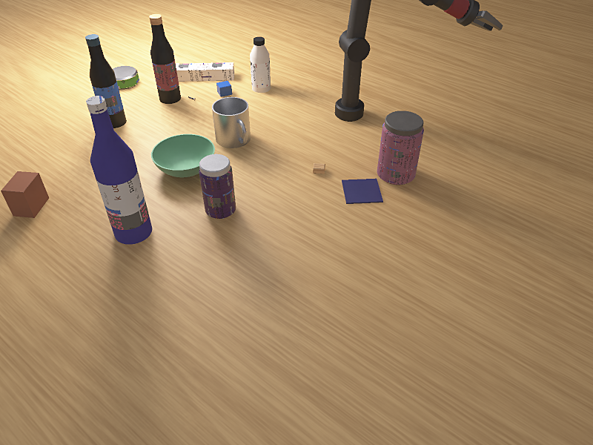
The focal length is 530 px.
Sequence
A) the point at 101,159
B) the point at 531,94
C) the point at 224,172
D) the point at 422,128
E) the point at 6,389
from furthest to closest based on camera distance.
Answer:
the point at 531,94 → the point at 422,128 → the point at 224,172 → the point at 101,159 → the point at 6,389

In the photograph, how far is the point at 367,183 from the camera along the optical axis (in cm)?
119.2

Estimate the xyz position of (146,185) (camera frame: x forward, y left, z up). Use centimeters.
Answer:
(119.5, 34.0, 8.5)

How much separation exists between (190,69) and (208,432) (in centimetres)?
108.8

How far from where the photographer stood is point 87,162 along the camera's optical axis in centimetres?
125.8

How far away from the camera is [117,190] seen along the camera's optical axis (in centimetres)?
96.3

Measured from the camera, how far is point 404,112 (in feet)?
3.76

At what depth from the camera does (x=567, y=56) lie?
167.3cm

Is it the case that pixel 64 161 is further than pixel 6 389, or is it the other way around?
pixel 64 161

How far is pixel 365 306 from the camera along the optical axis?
938 millimetres

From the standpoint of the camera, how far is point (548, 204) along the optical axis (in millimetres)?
1143

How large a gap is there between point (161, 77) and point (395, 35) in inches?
32.97

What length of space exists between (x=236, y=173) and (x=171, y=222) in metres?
0.20

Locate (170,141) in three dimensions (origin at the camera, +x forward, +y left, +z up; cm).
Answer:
(125.5, 30.1, 19.3)

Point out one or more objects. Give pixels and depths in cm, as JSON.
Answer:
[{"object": "block", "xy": [224, 88], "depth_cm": 147.4}, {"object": "bowl", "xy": [181, 154], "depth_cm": 126.7}, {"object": "bottle", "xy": [164, 63], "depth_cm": 138.1}]

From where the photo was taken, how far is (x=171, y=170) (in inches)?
45.59

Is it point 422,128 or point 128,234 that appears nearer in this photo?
point 128,234

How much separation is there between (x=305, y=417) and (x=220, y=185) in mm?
476
